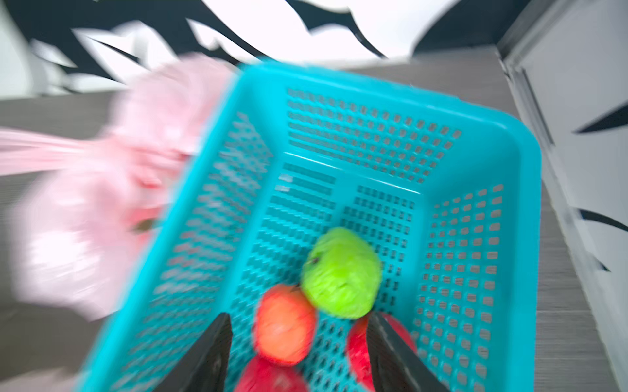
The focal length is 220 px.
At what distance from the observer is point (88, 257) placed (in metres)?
0.182

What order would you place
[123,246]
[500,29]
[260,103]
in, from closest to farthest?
[123,246], [260,103], [500,29]

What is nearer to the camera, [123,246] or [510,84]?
[123,246]

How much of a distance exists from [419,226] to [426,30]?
10.60 inches

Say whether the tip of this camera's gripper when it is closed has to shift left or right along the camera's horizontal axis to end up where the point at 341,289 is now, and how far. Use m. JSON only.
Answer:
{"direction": "right", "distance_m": 0.030}

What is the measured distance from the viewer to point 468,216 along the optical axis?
0.201 meters

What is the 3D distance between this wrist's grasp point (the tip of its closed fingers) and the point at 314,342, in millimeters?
167

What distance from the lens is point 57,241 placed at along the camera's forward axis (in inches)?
7.07

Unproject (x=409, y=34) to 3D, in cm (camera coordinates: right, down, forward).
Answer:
(15.3, -22.5, 32.5)

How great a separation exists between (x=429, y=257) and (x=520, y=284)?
99mm

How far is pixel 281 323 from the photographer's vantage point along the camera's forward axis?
0.191 m

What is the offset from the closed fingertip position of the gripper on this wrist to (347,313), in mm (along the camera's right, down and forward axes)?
(35, 45, 97)

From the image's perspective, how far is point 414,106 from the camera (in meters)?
0.189

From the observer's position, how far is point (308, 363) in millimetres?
226

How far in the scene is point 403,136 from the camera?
0.219 m

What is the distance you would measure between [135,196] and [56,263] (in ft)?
0.245

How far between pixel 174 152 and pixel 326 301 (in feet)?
0.639

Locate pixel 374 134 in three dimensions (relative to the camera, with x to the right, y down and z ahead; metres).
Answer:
(0.071, -0.061, 0.231)

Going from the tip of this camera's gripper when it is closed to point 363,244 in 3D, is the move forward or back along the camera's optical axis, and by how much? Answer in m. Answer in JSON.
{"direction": "forward", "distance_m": 0.124}

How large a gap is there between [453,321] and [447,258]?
51mm

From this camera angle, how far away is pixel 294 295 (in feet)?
0.673

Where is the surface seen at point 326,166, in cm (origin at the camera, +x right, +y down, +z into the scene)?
(2.9, -3.9, 30.4)

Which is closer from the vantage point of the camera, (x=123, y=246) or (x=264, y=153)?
(x=123, y=246)

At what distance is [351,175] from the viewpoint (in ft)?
0.971

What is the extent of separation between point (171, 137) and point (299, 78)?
0.135 m

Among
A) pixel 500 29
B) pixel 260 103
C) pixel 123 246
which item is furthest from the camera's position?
pixel 500 29

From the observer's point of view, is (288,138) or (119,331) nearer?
(119,331)
